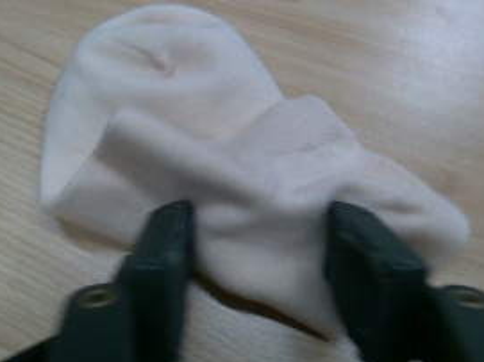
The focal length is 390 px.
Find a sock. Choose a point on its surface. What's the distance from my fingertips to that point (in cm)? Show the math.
Where the fingertips would meet: at (258, 236), depth ≈ 11.2 cm
Sock: at (261, 164), depth ≈ 9.7 cm
Forward = object depth − fingertip depth = 9.7 − 11.2 = -1.5 cm
Right of the fingertips ≈ 0.0 cm
Down from the fingertips ≈ -1.9 cm
Total distance = √(forward² + right² + down²) = √((-1.5)² + 0.0² + (-1.9)²) = 2.4 cm
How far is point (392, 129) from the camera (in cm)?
12.9
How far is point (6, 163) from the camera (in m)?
0.13
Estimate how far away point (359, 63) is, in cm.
14.1
